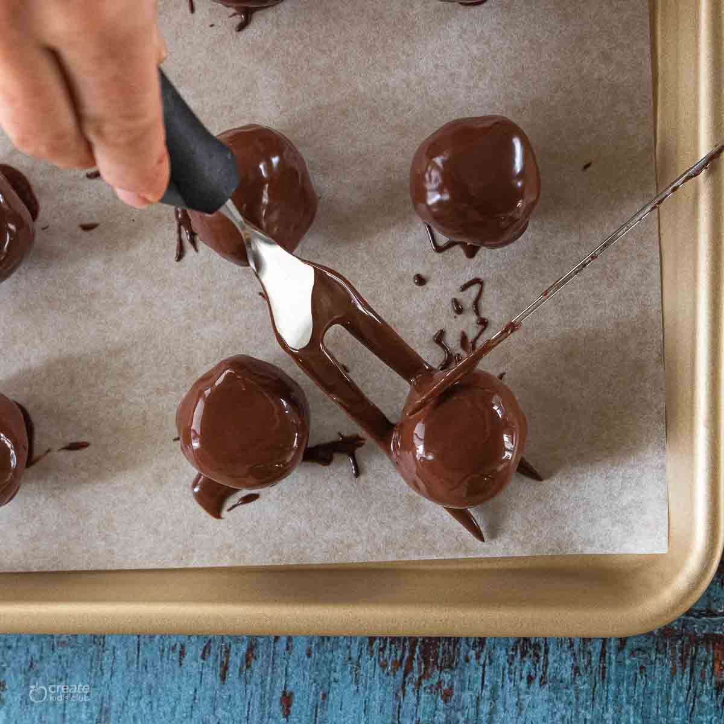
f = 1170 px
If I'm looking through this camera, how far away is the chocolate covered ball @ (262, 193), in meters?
0.291 meters

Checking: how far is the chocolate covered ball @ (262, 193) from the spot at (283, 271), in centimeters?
2.0 centimeters

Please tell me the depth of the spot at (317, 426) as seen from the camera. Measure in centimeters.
31.3 centimeters

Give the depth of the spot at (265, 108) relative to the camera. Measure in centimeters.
31.4 centimeters

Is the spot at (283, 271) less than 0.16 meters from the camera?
no

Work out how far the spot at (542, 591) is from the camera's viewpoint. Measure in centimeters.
29.6 centimeters

